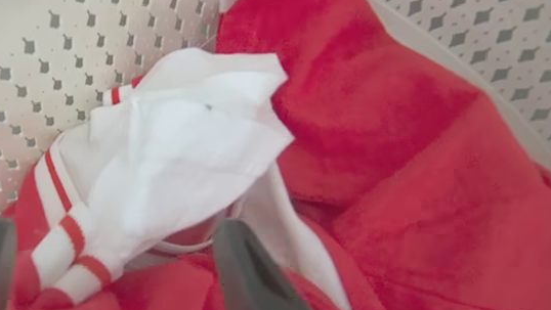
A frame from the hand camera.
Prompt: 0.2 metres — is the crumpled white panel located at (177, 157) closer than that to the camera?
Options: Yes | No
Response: Yes

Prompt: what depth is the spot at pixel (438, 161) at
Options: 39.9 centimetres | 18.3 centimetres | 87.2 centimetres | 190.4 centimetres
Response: 18.3 centimetres

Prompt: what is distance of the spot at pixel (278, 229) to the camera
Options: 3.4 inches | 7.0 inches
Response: 7.0 inches

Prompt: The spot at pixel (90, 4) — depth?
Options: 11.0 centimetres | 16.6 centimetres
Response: 16.6 centimetres

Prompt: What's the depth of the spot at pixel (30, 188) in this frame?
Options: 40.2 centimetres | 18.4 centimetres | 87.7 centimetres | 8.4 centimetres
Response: 18.4 centimetres

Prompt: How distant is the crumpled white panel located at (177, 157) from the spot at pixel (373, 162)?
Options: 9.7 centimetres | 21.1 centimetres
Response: 9.7 centimetres

